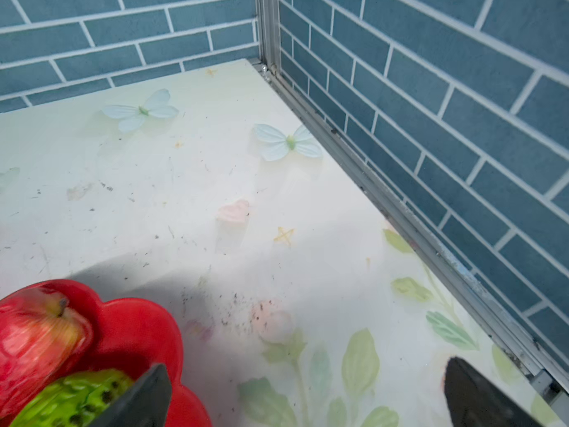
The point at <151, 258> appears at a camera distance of 0.31 metres.
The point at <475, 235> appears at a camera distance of 0.31 metres.
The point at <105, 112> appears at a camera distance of 0.46 metres.
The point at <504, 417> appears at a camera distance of 0.06 metres.
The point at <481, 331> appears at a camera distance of 0.25 metres.
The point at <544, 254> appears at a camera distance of 0.25 metres.
